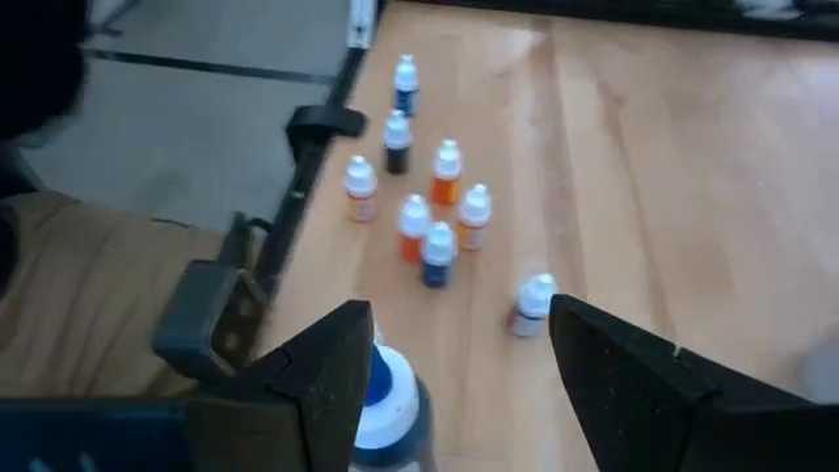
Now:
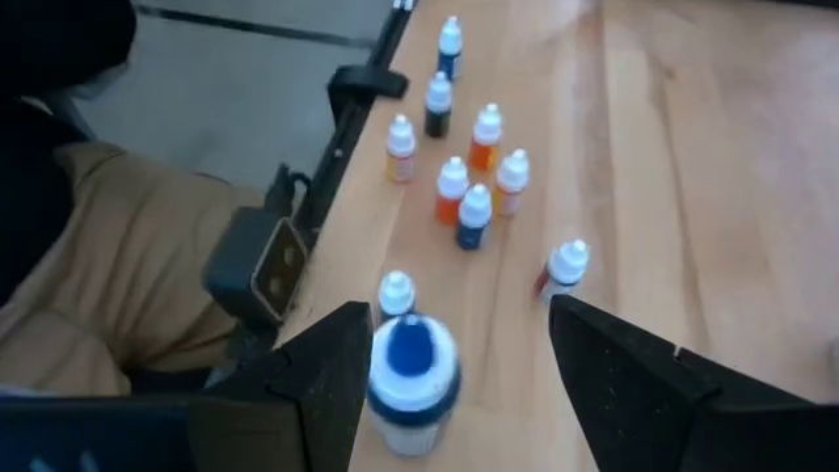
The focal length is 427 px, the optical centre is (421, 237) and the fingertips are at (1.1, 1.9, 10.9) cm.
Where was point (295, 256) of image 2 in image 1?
[252, 308]
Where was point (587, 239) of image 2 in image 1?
[554, 268]
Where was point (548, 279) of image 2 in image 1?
[517, 314]
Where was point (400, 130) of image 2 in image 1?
[359, 170]
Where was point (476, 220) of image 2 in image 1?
[440, 257]
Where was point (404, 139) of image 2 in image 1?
[363, 179]
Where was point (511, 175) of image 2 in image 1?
[474, 209]
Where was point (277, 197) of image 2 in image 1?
[231, 248]
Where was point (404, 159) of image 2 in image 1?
[364, 199]
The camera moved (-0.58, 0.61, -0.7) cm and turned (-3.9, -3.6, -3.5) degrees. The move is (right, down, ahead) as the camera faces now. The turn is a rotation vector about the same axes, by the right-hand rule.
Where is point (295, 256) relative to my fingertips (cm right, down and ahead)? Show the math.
Match in image 1: (252, 308)
Lens distortion: small, but the point shifts too little to triangulate reliably
Depth ≈ 22.7 cm
Right of the camera = (x − centre x) × depth / focal length = (295 − 421) × 22.7 / 427 = -6.7 cm
Down from the camera = (y − centre y) × depth / focal length = (256 − 237) × 22.7 / 427 = 1.0 cm
From the fingertips = (right, down, depth) − fingertips = (-6.7, 1.0, 22.7) − (1.1, 1.9, 10.9) = (-7.8, -0.9, 11.8) cm
Between the fingers? no
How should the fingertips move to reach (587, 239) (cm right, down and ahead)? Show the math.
Match in image 1: (554, 268)
Lens distortion: small
With the camera's turn undone = (554, 268) rotated by (3.9, 3.6, 3.5) degrees = (582, 248)
Parallax in y = 248 − 239 = 9 px, too small to triangulate
Depth ≈ 27.0 cm
Right of the camera = (x − centre x) × depth / focal length = (587 − 421) × 27.0 / 427 = 10.5 cm
Down from the camera = (y − centre y) × depth / focal length = (239 − 237) × 27.0 / 427 = 0.1 cm
From the fingertips = (right, down, depth) − fingertips = (10.5, 0.1, 27.0) − (1.1, 1.9, 10.9) = (9.4, -1.8, 16.1) cm
Between the fingers? no
